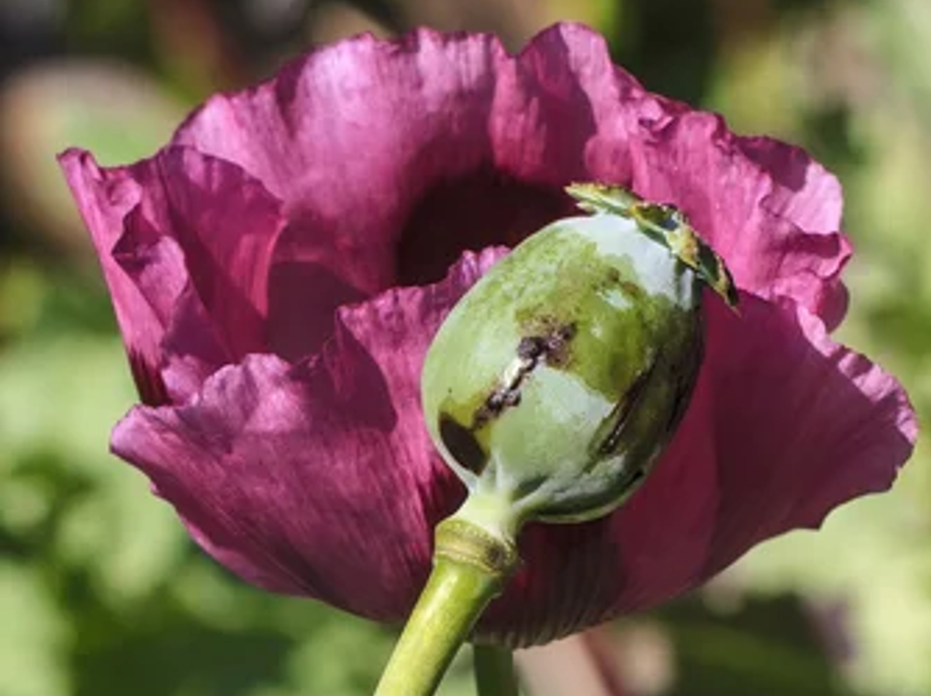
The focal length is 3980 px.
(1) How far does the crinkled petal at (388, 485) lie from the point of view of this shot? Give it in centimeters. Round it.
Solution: Approximately 46 centimeters.
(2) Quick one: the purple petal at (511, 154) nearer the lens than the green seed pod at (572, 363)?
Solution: no
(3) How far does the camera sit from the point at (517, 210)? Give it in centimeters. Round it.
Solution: I'd say 51 centimeters.
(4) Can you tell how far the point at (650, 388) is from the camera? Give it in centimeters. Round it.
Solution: It's about 43 centimeters away.
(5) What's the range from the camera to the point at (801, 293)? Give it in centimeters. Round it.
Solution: Depth: 47 centimeters.
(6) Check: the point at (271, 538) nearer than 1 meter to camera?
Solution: yes
